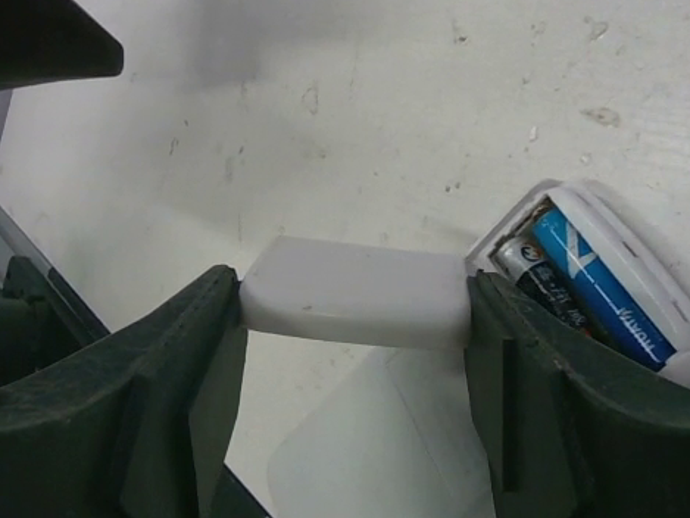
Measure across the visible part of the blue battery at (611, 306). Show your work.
Actual size ≈ 4.1 cm
Edge pixels: (540, 219), (662, 367)
Size in pixels = √((662 - 540)² + (367 - 219)²) = 192 px
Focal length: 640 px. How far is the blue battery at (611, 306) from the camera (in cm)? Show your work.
Depth = focal length × actual size / size in pixels = 640 × 4.1 / 192 = 13.7 cm
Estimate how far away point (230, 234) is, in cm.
27.5
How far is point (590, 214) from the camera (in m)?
0.144
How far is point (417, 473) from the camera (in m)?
0.179
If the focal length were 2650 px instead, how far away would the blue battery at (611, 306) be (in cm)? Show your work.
Depth = focal length × actual size / size in pixels = 2650 × 4.1 / 192 = 56.6 cm
